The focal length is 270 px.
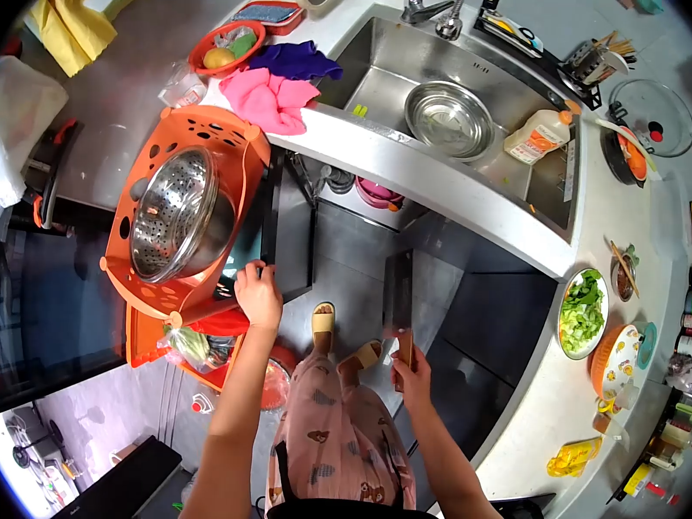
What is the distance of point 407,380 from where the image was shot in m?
0.437

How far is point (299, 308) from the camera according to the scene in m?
1.246

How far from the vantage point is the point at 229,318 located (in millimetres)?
649

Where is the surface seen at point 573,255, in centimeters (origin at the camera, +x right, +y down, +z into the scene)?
(53.2, -1.2, 45.2)

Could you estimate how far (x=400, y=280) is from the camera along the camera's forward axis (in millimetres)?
554

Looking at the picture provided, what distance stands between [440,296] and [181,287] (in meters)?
1.092

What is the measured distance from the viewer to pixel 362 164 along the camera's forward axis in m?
0.463

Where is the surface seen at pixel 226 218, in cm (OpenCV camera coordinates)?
(-24.3, -8.3, 49.9)

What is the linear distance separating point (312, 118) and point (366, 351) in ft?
3.355

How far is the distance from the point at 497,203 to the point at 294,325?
1.045m

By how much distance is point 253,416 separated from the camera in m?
0.353

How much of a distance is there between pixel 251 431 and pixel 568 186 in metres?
0.863

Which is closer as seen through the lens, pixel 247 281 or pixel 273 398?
pixel 247 281

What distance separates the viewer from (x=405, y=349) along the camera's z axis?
1.587ft

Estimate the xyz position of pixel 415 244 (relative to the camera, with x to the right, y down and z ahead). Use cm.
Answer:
(33.5, -7.2, 126.2)

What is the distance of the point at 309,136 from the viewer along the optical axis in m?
0.463

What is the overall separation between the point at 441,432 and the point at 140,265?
27.18 inches

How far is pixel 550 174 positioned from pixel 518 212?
0.350m

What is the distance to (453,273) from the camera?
4.084ft
